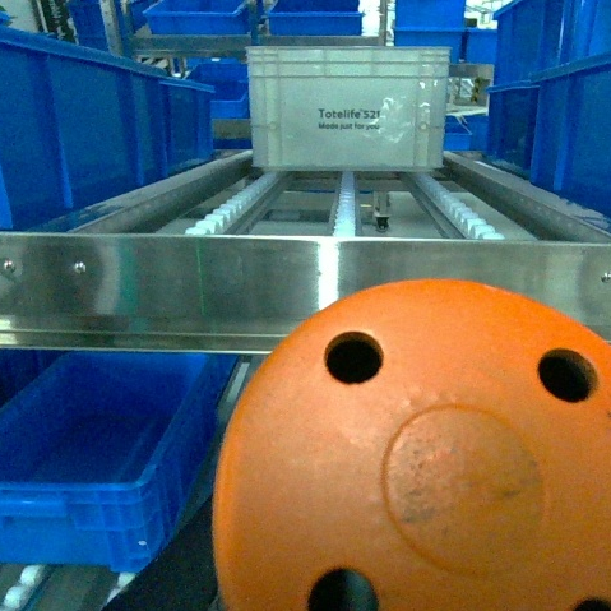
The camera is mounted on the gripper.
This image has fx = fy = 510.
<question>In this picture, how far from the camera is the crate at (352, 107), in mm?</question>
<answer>Roughly 986 mm from the viewpoint.</answer>
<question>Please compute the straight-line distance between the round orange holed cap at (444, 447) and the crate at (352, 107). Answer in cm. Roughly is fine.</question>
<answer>Just about 101 cm.</answer>
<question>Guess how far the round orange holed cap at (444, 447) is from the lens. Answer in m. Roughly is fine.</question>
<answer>Close to 0.07 m.</answer>
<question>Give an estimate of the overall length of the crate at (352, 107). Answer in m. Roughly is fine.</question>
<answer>It's about 0.37 m long.</answer>
